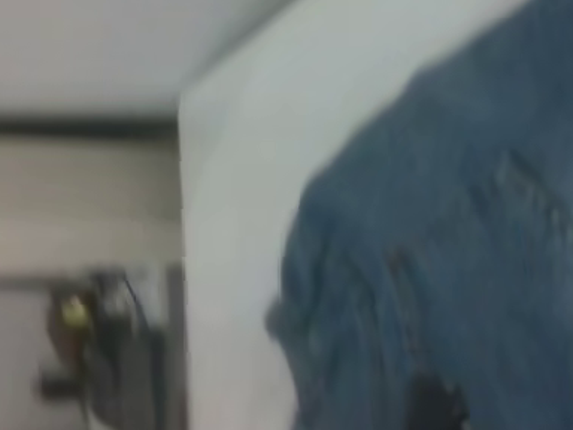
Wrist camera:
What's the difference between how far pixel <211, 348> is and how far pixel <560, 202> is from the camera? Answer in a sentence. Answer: In this image, pixel <211, 348> is behind pixel <560, 202> by roughly 50.7 centimeters.
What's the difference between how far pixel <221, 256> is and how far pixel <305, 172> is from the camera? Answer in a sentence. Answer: In this image, pixel <221, 256> is behind pixel <305, 172> by roughly 19.1 centimeters.
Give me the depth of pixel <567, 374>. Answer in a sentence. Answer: Along the camera's viewing axis, pixel <567, 374> is 28.5 centimeters out.
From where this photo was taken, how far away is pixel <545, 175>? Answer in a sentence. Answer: Pixel <545, 175> sits 29.6 centimeters from the camera.
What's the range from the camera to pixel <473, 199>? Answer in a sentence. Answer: The depth of pixel <473, 199> is 32.6 centimeters.
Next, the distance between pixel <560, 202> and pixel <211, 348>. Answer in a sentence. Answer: The distance separating pixel <560, 202> and pixel <211, 348> is roughly 54.3 centimeters.
